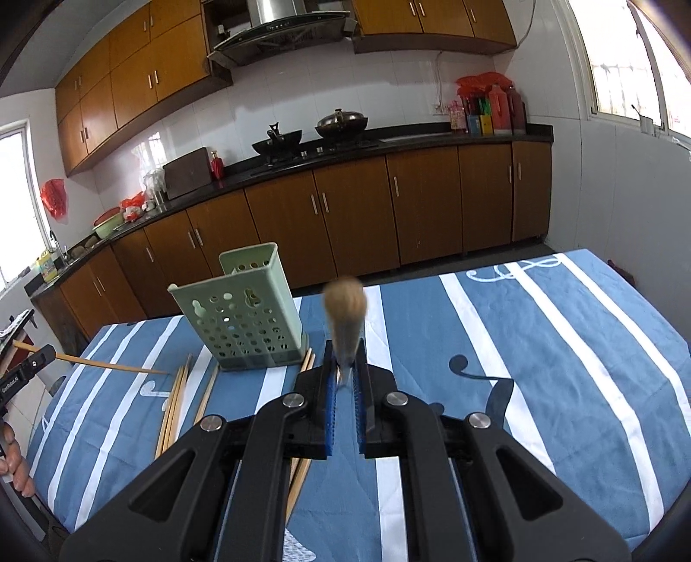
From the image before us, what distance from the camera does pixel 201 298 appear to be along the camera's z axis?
26.6 centimetres

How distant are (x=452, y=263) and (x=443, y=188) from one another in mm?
495

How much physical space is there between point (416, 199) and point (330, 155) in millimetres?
521

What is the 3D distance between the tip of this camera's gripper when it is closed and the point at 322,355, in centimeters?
21.6

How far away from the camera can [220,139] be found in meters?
1.612

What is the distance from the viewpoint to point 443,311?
0.365 m

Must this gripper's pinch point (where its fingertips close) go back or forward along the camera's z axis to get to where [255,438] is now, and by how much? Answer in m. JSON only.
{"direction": "back", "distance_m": 0.075}

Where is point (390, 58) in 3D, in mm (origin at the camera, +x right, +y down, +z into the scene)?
(324, -1583, 1386)

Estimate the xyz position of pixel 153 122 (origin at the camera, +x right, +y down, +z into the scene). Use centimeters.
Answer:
(-151.5, -125.0, 142.3)

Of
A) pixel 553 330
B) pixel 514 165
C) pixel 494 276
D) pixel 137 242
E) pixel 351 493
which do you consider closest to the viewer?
pixel 351 493

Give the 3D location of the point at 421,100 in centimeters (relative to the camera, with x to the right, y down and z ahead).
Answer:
(55.2, -130.9, 155.5)

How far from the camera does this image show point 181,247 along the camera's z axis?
1414mm

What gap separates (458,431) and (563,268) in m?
0.497

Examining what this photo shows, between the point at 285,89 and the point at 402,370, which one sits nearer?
the point at 402,370

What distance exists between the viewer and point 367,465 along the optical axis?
0.200 m

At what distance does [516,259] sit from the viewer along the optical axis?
4.911ft

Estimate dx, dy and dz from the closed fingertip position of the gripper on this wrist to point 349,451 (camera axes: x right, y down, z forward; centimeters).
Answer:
(0.3, 12.5, 8.6)

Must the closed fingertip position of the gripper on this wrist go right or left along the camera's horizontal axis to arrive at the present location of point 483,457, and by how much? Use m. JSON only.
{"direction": "right", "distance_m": 0.031}

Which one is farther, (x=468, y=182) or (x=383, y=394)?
(x=468, y=182)

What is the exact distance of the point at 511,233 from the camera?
59.39 inches

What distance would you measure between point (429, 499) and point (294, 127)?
1.979 meters

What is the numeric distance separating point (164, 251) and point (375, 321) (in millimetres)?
1609

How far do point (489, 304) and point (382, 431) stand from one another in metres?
0.352

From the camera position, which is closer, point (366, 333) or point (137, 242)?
point (366, 333)

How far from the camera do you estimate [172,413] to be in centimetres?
26.9

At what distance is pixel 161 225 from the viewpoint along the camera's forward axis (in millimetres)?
1330

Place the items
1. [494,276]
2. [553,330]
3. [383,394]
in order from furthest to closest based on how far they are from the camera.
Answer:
[494,276], [553,330], [383,394]
